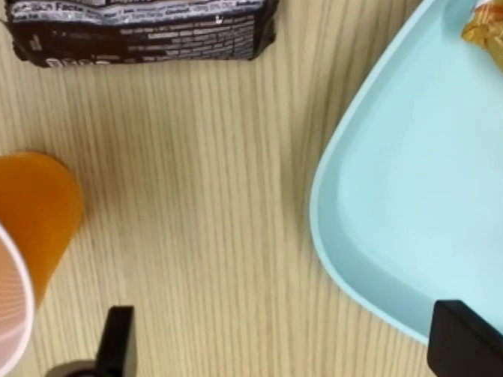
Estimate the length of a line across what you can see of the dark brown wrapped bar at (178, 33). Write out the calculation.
Actual size ≈ 12.0 cm
Edges: (10, 33), (274, 33)
Apparent size = 274 - 10 = 264 px
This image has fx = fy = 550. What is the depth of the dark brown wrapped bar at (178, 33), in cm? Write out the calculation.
Depth = focal length × actual size / apparent size = 550 × 12.0 / 264 = 25.0 cm
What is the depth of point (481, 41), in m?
0.244
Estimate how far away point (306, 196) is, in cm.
28.7
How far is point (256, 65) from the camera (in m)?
0.266
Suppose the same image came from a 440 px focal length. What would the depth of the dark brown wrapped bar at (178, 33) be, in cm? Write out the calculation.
Depth = focal length × actual size / apparent size = 440 × 12.0 / 264 = 20.0 cm
